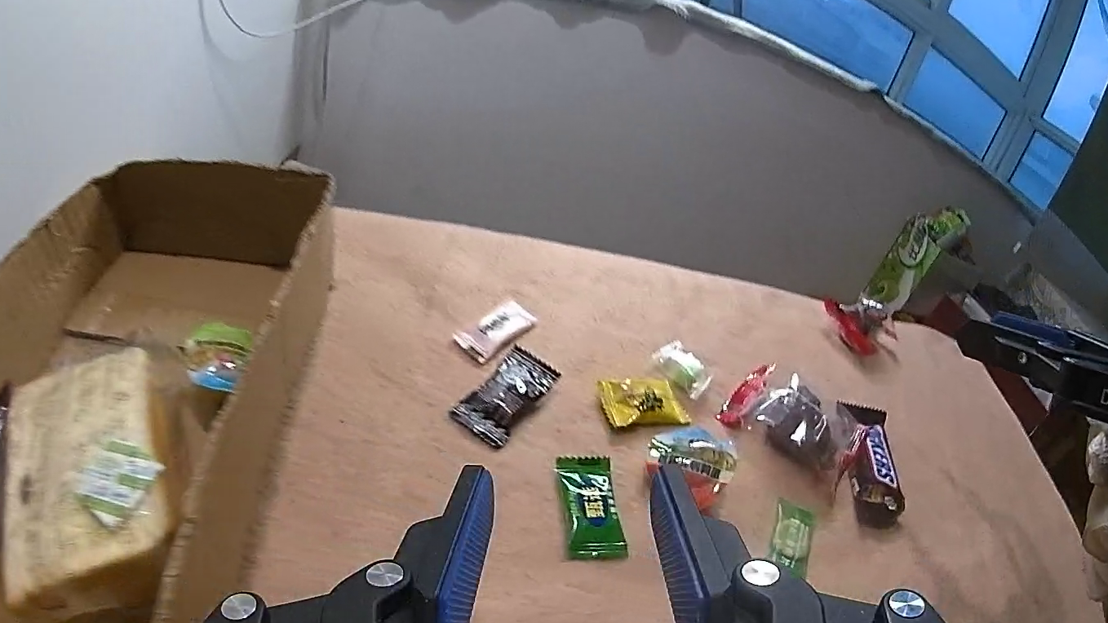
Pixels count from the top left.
**Please tell me whether the black packet @ column 505, row 395 or the cardboard box @ column 289, row 330 is farther from the camera.**
the black packet

**What distance separates the green candy packet @ column 592, row 519 from the camera?**
197 mm

**What's the black packet @ column 505, row 395's width?**
26 mm

**Which has more distance from the camera: the green snack @ column 215, row 353 or the green carton @ column 913, row 257?**
the green carton

